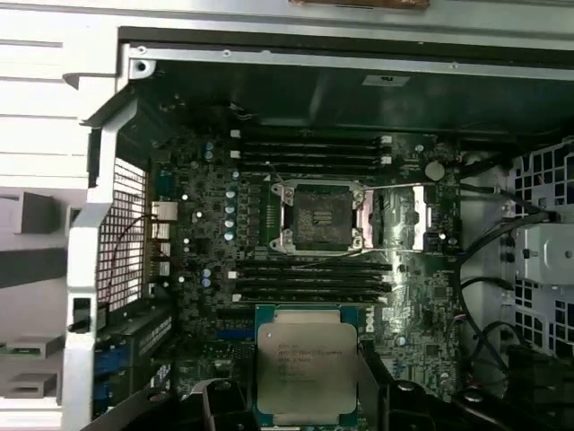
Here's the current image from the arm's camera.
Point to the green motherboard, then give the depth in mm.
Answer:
column 421, row 297, 359 mm
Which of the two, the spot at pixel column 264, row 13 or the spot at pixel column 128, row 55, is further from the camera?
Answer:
The spot at pixel column 264, row 13
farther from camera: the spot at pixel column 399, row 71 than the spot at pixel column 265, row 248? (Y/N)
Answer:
N
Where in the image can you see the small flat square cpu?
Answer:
column 307, row 370
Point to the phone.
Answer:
I can't answer that: there isn't a phone in the photo.
